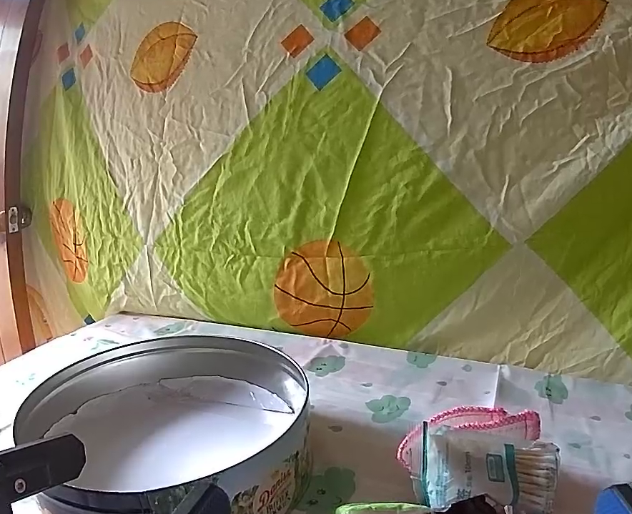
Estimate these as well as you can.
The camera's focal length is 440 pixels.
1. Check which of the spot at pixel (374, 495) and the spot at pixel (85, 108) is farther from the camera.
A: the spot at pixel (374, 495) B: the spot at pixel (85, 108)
B
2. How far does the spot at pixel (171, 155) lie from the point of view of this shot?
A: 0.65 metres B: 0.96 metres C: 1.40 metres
A
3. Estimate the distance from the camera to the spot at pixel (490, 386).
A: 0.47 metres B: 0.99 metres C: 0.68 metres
A
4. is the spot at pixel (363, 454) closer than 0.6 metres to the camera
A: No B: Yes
B
